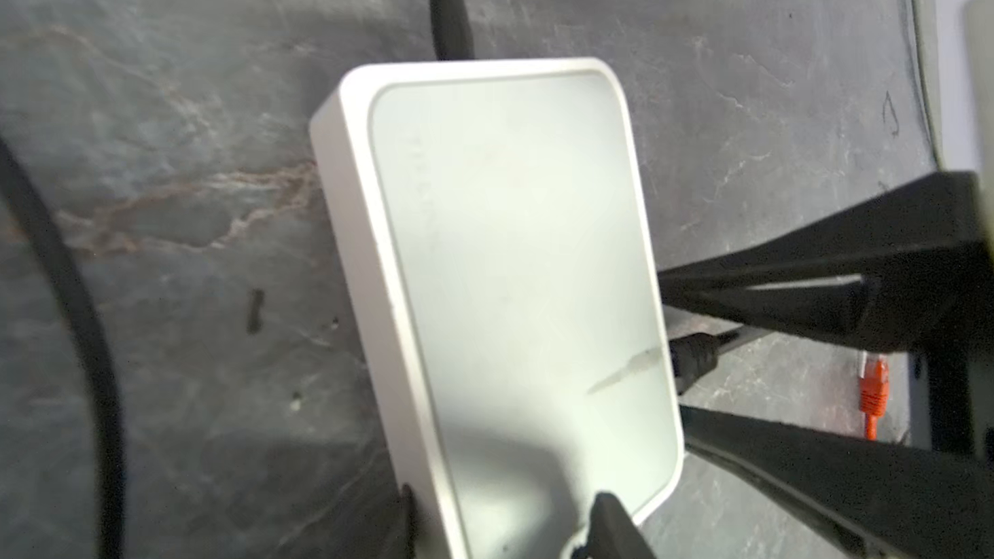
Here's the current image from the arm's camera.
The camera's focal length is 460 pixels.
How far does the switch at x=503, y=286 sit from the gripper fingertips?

4.7 centimeters

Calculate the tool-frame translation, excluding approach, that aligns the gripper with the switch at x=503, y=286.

right: 0.3 centimeters, then up: 4.3 centimeters

